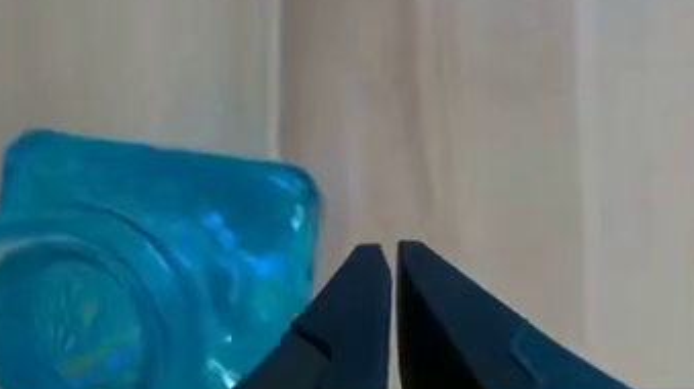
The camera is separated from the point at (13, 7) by 228 millimeters.
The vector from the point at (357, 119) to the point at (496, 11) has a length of 70 millimeters.
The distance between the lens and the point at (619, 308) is 263 millimeters.
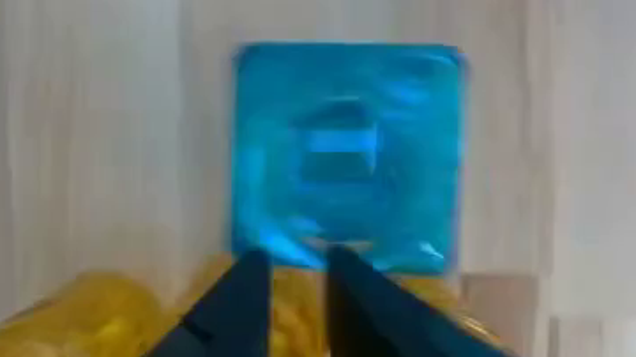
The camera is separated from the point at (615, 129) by 299 millimeters.
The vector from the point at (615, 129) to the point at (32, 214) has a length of 286 millimeters.
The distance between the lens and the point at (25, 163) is 262 millimeters.
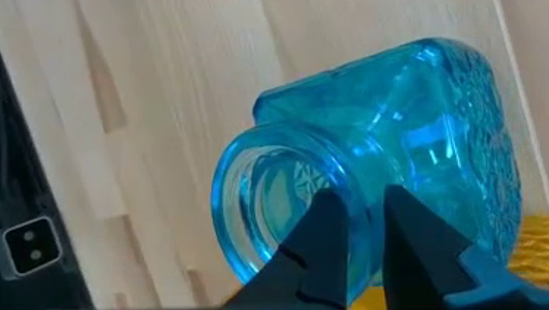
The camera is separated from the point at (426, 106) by 118 millimeters.
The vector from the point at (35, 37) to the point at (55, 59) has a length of 29 millimeters.
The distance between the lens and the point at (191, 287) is 400 millimeters.
